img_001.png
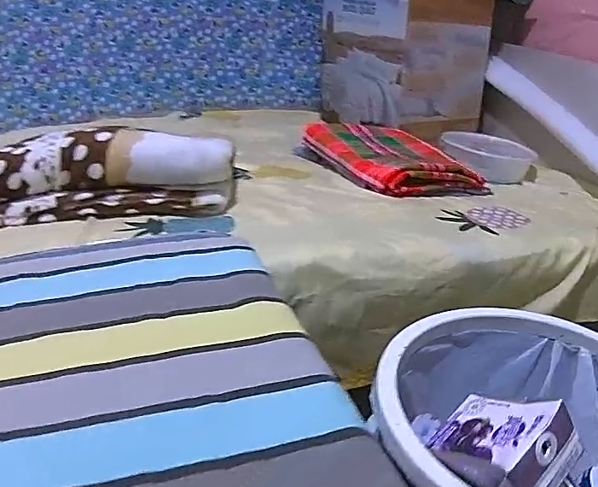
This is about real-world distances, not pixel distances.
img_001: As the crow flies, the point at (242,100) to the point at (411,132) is 52.4 cm.
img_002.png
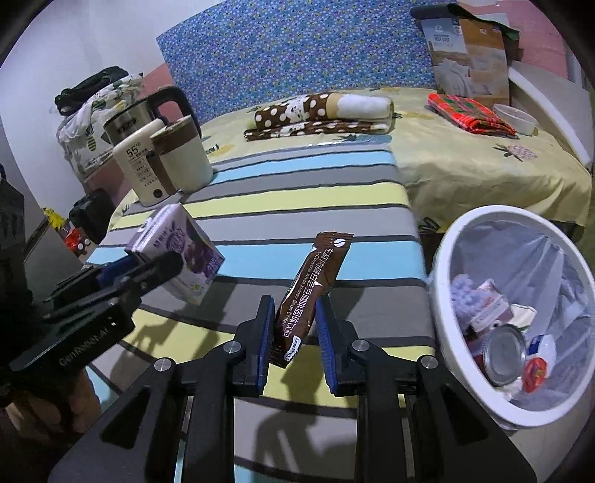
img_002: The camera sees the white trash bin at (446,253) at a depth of 16.7 cm.
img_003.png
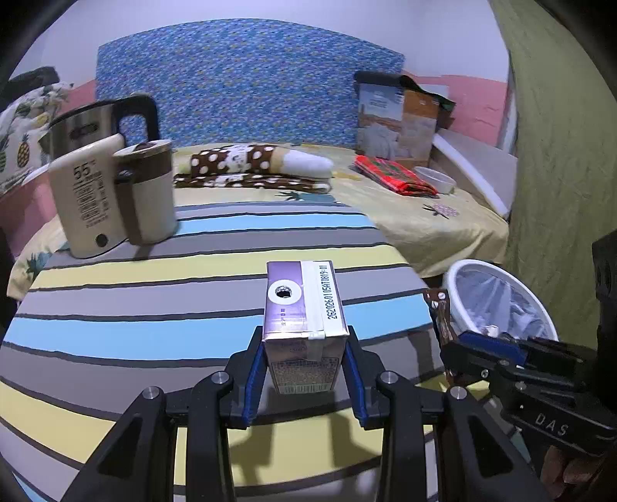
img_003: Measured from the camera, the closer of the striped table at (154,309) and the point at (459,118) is the striped table at (154,309).
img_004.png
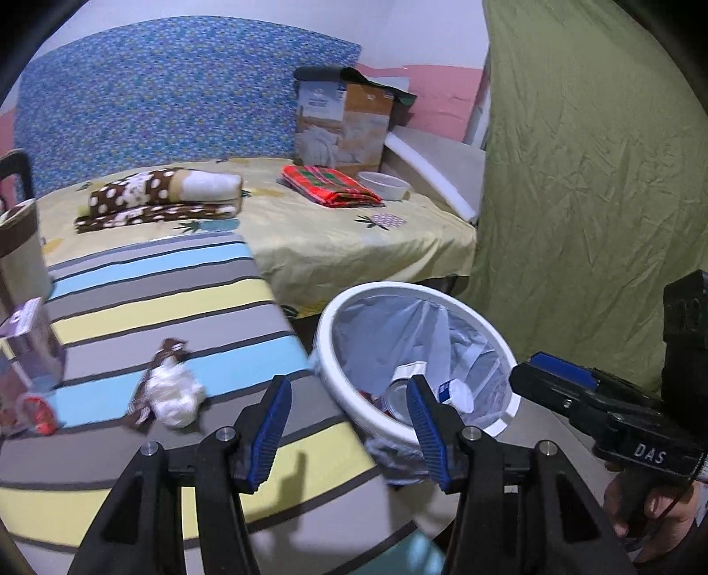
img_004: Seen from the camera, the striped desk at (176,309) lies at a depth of 24.9 cm.
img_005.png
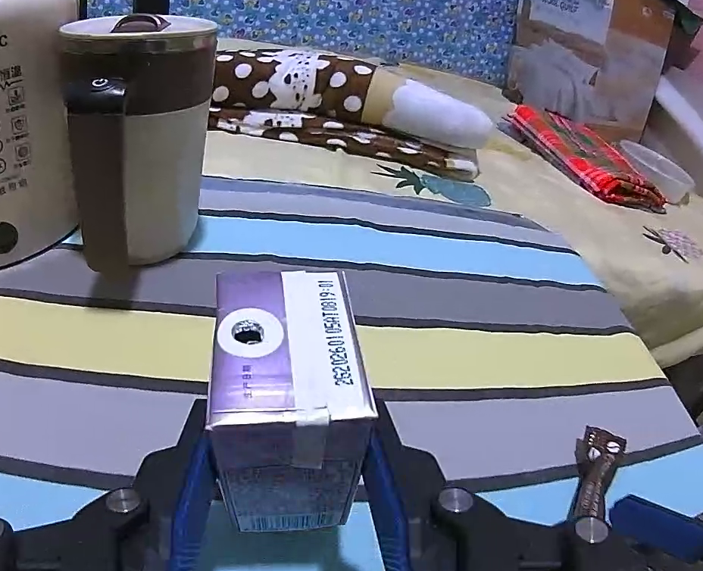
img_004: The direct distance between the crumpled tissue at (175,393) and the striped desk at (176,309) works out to 13.0 cm.
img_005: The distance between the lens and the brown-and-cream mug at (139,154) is 20.0 cm.
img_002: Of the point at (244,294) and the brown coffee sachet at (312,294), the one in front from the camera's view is the brown coffee sachet at (312,294).
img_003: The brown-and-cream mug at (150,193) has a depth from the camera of 24.0 cm.
